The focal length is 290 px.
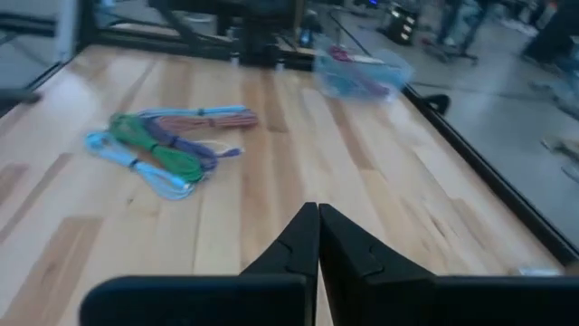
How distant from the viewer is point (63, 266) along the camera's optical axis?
0.839ft

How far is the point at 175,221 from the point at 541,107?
4.593 m

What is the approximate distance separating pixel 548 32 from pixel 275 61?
569.3 centimetres

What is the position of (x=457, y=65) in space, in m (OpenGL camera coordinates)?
(2.494, 1.472, -4.335)

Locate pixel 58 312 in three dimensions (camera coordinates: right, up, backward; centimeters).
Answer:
(-18.1, -11.6, -22.8)

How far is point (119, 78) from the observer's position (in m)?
0.536

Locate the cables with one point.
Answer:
(177, 160)

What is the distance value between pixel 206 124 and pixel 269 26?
347 mm

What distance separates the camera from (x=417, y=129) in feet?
1.941

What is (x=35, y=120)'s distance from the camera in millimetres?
400

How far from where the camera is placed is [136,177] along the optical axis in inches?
13.94

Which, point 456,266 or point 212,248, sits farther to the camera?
point 456,266

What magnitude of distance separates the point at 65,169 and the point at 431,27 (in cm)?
577.5

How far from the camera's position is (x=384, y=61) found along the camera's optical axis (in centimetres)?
74.9

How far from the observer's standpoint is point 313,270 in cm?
6.1

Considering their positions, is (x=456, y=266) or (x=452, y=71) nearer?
(x=456, y=266)

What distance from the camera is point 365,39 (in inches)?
173.12

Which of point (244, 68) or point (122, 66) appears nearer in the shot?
point (122, 66)
